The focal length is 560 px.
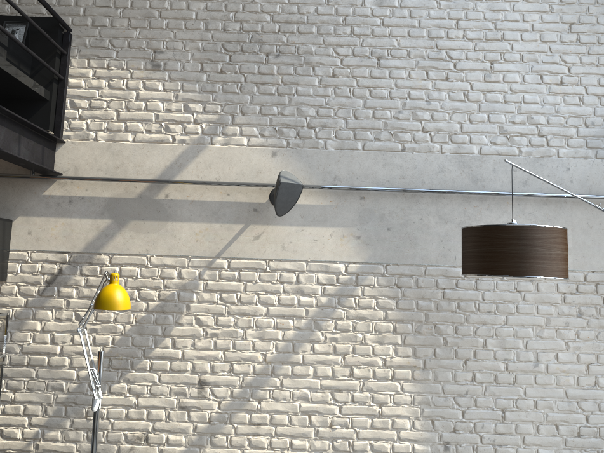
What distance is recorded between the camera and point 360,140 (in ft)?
13.0

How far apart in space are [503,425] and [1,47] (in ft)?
13.3

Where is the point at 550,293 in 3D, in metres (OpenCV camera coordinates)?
(1.70, 0.45, 3.89)

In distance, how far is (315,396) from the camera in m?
3.82

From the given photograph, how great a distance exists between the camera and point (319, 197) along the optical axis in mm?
3915

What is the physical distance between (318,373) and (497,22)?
2.80 m

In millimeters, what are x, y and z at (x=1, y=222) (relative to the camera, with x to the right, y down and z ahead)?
(-2006, -30, 3733)

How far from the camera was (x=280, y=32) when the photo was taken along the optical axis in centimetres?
401

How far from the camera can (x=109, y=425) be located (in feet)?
12.4

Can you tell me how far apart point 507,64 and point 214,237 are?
243 centimetres

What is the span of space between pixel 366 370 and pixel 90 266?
200 centimetres

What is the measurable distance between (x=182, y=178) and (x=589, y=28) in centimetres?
313

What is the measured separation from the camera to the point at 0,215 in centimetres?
388

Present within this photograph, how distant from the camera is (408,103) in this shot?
3.97 m

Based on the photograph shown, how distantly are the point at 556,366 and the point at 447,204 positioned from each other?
129 cm

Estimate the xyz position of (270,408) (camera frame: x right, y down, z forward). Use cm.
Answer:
(-21, 121, 380)

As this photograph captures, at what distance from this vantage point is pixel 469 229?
3119 millimetres

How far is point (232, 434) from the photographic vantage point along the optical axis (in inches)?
149
